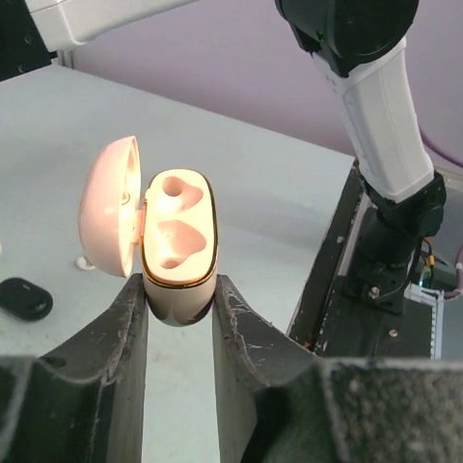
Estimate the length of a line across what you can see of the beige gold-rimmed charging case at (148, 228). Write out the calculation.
Physical size ~ 4.3 cm
Edge pixels: (83, 192), (216, 267)
Size in pixels = sqrt((216 - 83)**2 + (267 - 192)**2) = 153 px
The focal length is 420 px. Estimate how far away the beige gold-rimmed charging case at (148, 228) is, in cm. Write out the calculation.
Depth = focal length * physical size / size in pixels = 420 * 4.3 / 153 = 11.8 cm
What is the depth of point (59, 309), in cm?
45.6
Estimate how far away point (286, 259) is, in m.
0.549
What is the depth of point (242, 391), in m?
0.065
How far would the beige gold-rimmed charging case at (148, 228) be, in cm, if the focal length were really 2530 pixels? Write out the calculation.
Depth = focal length * physical size / size in pixels = 2530 * 4.3 / 153 = 71.1 cm
